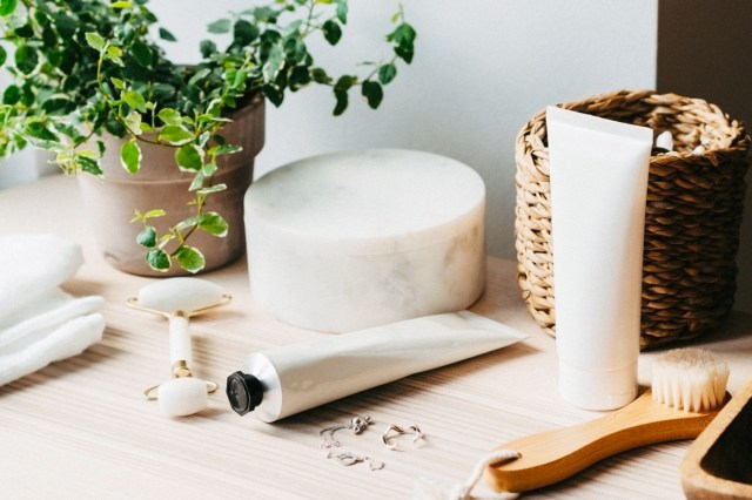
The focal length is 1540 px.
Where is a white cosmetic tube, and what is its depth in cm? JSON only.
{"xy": [596, 252], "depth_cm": 75.8}
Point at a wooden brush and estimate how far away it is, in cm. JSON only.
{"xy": [623, 426], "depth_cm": 76.2}
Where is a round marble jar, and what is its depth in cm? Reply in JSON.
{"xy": [367, 238], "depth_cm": 85.2}
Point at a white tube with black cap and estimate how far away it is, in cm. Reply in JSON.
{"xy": [358, 360], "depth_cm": 81.3}
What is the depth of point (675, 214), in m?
0.805
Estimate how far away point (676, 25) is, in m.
0.922
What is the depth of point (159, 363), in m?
0.868
